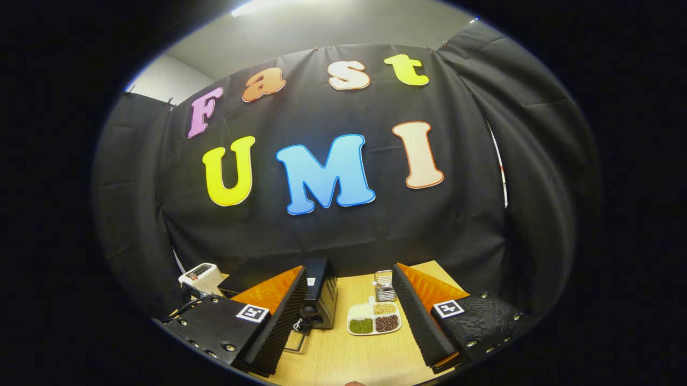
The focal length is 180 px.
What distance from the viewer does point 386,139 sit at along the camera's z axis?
0.601 metres

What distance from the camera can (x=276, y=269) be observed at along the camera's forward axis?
0.481 meters

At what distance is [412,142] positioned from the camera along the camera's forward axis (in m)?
0.594

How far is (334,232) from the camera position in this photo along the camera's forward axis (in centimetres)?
63.8

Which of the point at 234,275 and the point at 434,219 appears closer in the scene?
the point at 234,275

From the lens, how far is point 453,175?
0.597 meters

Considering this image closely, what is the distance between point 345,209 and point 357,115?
41.3cm

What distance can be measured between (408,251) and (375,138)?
0.526 m

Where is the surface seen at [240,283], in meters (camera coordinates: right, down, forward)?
(-0.313, 0.297, 0.386)

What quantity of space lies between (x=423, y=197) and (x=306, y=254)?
527mm

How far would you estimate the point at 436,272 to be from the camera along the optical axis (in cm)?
56.8

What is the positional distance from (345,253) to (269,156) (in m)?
0.528

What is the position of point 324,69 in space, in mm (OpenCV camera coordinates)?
(-92, -678, 594)

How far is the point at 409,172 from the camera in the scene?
1.996 feet

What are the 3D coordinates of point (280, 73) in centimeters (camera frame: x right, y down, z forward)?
(-31.3, -68.7, 59.1)

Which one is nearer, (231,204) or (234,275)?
(234,275)

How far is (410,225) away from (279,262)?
50.9cm

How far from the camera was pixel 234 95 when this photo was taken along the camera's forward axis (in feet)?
1.889

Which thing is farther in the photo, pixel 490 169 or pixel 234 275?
pixel 490 169

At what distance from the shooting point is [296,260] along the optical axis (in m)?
0.536

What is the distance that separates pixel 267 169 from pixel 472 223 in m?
0.884
